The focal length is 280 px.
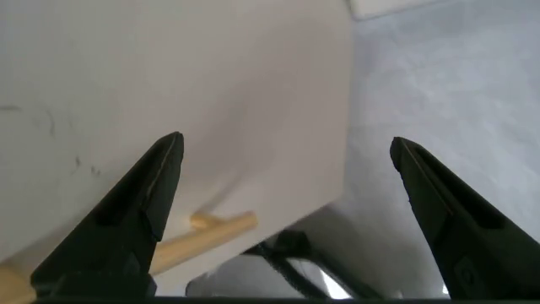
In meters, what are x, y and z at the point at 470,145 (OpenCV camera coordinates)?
(0.422, -0.011, 0.582)

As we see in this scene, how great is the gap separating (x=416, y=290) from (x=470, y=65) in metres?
0.510

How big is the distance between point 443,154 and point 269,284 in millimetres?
459

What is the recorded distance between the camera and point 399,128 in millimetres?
641

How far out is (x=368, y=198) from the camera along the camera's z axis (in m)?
0.676

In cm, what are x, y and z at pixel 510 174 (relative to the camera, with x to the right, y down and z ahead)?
(47.9, 4.7, 55.0)

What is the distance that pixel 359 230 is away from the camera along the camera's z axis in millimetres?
685

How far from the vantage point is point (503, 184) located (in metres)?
0.554

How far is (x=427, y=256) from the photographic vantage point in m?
0.619

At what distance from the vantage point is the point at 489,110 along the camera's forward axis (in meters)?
0.567

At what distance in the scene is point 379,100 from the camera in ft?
2.172

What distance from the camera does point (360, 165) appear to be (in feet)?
2.244

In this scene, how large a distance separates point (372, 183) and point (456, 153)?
0.185m

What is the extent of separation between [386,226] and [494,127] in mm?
305

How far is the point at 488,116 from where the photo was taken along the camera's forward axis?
567 millimetres

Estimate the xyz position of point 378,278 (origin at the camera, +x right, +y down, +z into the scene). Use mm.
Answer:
(262, 307, 666)

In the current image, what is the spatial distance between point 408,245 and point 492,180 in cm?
21.8

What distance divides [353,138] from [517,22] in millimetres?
388
